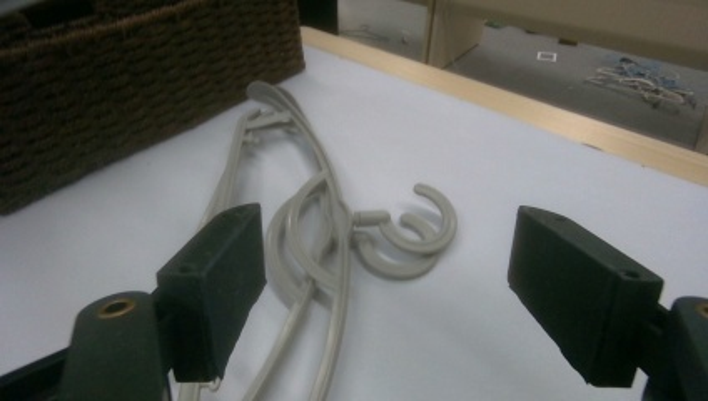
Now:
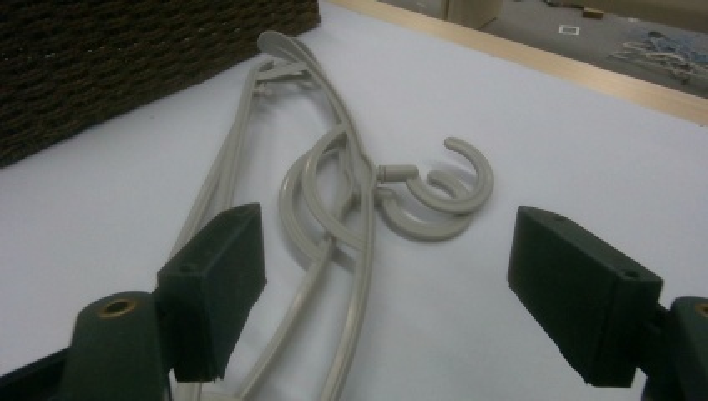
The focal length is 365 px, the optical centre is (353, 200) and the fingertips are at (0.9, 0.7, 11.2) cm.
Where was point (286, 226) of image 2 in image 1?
[271, 269]
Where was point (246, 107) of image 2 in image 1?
[236, 155]
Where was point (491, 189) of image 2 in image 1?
[455, 231]
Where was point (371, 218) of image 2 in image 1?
[347, 257]
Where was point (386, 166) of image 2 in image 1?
[361, 211]
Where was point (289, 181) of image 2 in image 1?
[275, 225]
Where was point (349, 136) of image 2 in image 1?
[329, 182]
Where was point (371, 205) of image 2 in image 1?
[347, 247]
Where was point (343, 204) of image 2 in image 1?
[322, 248]
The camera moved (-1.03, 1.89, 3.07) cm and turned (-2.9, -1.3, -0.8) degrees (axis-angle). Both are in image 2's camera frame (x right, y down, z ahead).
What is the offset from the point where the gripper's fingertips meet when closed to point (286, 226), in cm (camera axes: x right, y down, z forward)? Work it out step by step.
Match in image 1: (271, 269)
Lens distortion: small
With the camera's turn undone = (271, 269) rotated by (2.9, 1.3, 0.8) degrees = (279, 249)
Parallax in y = 249 − 226 = 23 px
Pixels from centre = 249 − 200 = 49 px
Depth = (focal length × move down − pixels from centre × move ahead) ÷ parallax = (365 × 1.89 − 49 × 3.07) ÷ 23 = (689.85 − 150.43) ÷ 23 = 539.42 ÷ 23 = 23.5 cm
Right of the camera = (x − centre x) × depth ÷ focal length = (286 − 353) × 23.5 ÷ 365 = -4.3 cm
Down from the camera = (y − centre y) × depth ÷ focal length = (226 − 200) × 23.5 ÷ 365 = 1.7 cm
From the fingertips = (right, down, depth) − fingertips = (-4.3, 1.7, 23.5) − (0.9, 0.7, 11.2) = (-5.2, 1.0, 12.3) cm
Between the fingers? no
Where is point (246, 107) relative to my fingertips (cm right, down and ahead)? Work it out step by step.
Match in image 1: (236, 155)
Lens distortion: small
With the camera's turn undone = (236, 155) rotated by (2.9, 1.3, 0.8) degrees = (245, 135)
Parallax in y = 135 − 107 = 28 px
Pixels from centre = 135 − 200 = -65 px
Depth = (focal length × move down − pixels from centre × move ahead) ÷ parallax = (365 × 1.89 − (-65) × 3.07) ÷ 28 = (689.85 − (-199.55)) ÷ 28 = 889.4 ÷ 28 = 31.8 cm
Right of the camera = (x − centre x) × depth ÷ focal length = (246 − 353) × 31.8 ÷ 365 = -9.3 cm
Down from the camera = (y − centre y) × depth ÷ focal length = (107 − 200) × 31.8 ÷ 365 = -8.1 cm
From the fingertips = (right, down, depth) − fingertips = (-9.3, -8.1, 31.8) − (0.9, 0.7, 11.2) = (-10.2, -8.8, 20.6) cm
Between the fingers? no
